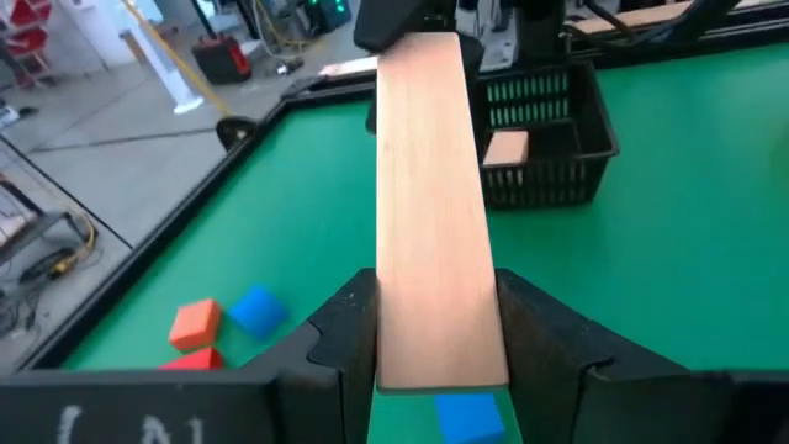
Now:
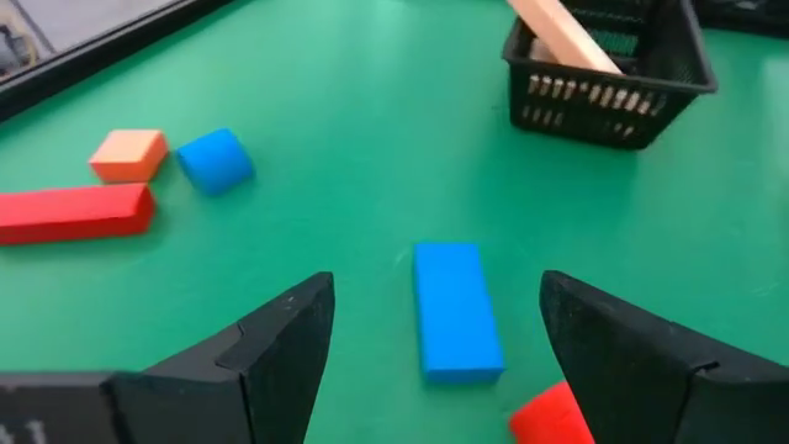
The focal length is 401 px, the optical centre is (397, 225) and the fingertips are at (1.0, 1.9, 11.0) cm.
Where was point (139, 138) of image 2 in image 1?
[199, 310]
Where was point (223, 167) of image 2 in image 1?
[264, 316]
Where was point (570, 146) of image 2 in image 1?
[535, 212]
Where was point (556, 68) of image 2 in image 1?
[500, 166]
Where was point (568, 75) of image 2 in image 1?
[514, 167]
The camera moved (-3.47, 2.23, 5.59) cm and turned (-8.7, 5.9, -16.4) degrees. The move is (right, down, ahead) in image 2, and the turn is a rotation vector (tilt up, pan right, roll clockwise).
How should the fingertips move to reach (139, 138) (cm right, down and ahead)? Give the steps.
Same point in image 1: (199, 310)
Lens distortion: small
With the camera's turn undone = (199, 310) rotated by (8.7, -5.9, 16.4) degrees = (139, 184)
Parallax in y = 184 − 138 = 46 px
Pixels from centre = 184 − 225 = -41 px
Depth = (focal length × move down − pixels from centre × move ahead) ÷ parallax = (401 × 2.23 − (-41) × 5.59) ÷ 46 = (894.23 − (-229.19)) ÷ 46 = 1123.42 ÷ 46 = 24.4 cm
Right of the camera ≈ -15.9 cm
Down from the camera ≈ -5.3 cm
Offset = (right, down, depth) − fingertips = (-15.9, -5.3, 24.4) − (1.0, 1.9, 11.0) = (-16.9, -7.2, 13.4) cm
If I closed now, would that point be between the fingertips? no
